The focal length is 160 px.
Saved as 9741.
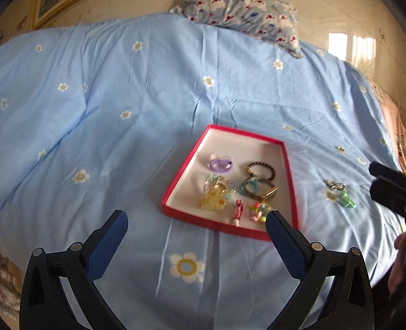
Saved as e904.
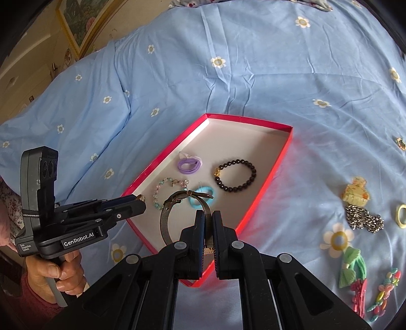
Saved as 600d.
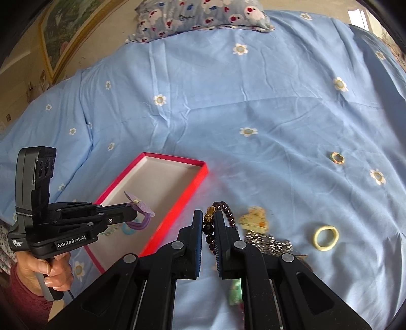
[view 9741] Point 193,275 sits 6.9 in from the camera.
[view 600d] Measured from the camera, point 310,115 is 12.6 in away.
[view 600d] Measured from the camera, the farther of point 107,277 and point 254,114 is point 254,114.
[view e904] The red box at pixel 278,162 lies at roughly 8.2 in from the camera.
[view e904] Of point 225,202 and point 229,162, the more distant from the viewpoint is point 229,162.
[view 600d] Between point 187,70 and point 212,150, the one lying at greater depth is point 187,70.
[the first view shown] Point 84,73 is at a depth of 20.5 in.
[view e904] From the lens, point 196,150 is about 12.6 in away.
